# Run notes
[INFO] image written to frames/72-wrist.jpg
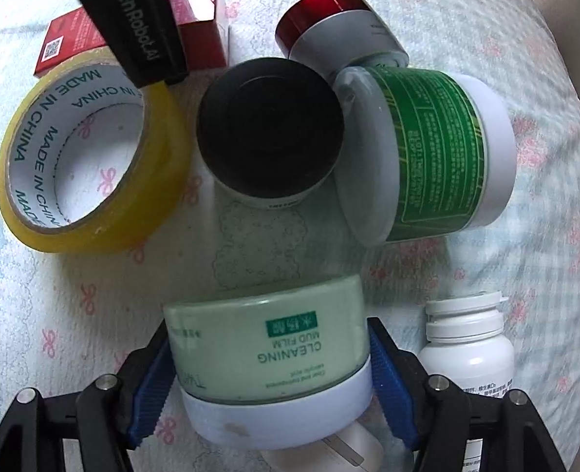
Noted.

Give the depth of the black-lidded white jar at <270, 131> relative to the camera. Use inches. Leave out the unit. 3.7
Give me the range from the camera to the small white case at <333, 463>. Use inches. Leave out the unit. 4.2
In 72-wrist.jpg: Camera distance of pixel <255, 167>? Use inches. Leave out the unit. 3.8
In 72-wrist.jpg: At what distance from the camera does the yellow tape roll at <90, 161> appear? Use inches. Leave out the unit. 5.1
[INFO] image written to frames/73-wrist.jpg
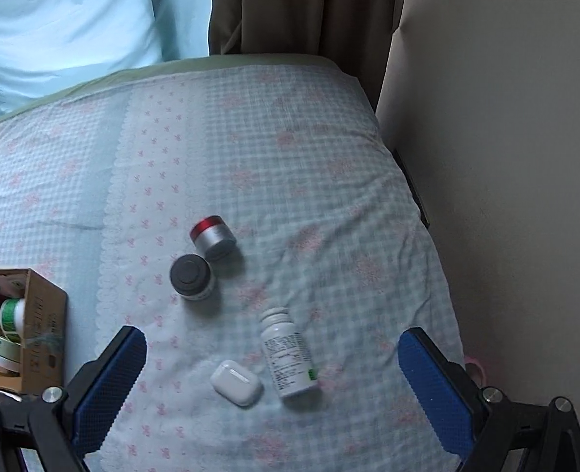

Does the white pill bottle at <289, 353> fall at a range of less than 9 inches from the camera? No
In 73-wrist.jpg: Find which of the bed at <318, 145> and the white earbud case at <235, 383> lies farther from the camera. bed
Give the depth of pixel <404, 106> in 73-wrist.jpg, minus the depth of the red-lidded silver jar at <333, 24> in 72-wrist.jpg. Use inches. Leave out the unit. 23.4
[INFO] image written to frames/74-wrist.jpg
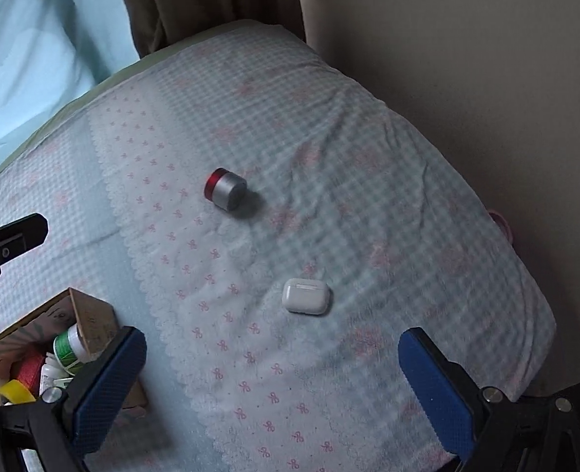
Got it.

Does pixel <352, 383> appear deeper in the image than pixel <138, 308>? No
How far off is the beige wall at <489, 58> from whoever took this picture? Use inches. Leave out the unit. 14.2
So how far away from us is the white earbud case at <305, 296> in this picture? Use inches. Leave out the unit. 14.4
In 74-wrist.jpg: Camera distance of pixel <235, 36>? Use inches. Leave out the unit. 24.4
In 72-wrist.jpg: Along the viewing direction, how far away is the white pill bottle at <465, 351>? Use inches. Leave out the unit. 4.0
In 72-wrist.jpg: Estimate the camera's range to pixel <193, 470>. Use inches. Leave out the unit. 4.4
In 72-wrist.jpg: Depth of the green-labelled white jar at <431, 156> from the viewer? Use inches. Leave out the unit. 3.1
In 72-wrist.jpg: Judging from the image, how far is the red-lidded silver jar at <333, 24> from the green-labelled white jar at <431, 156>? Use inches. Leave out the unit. 2.8
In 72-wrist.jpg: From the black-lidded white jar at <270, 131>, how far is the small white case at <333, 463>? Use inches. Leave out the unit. 5.5
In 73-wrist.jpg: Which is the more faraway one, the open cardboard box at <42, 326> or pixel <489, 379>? pixel <489, 379>
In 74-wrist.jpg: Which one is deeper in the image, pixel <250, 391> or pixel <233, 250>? pixel <233, 250>
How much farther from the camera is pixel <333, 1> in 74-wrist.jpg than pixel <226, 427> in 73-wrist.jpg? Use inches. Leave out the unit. 11.8
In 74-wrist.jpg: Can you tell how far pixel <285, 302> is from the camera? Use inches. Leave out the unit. 14.6
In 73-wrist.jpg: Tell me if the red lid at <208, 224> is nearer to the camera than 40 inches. Yes
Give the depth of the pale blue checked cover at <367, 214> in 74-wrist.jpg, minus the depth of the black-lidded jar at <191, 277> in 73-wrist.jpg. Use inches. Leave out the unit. 2.6
